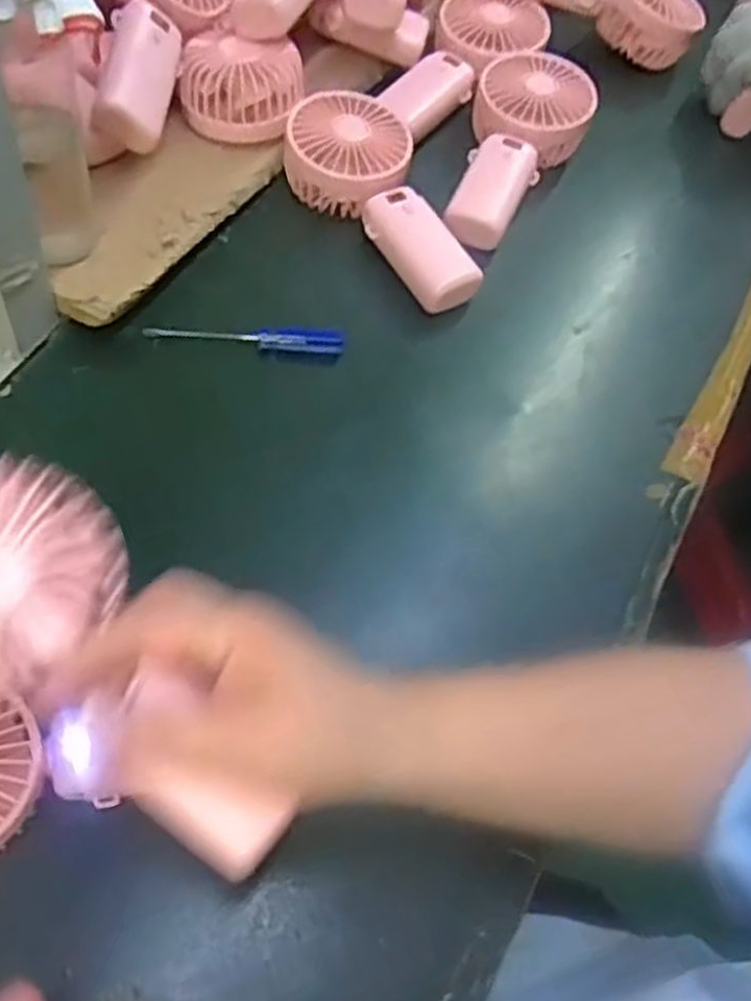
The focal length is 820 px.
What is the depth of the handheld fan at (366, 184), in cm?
56.1
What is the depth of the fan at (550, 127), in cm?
59.6
